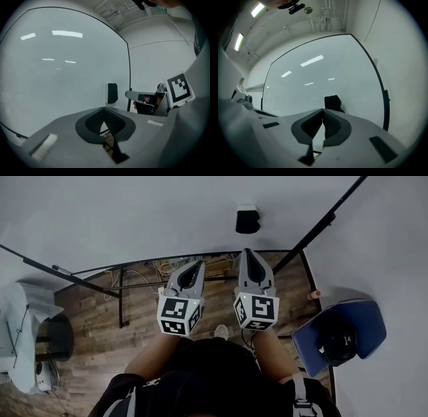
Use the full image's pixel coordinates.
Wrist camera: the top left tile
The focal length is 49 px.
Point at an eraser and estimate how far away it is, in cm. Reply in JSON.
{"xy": [112, 93], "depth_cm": 25.3}
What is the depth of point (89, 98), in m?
0.212
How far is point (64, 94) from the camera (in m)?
0.152
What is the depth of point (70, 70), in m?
0.167
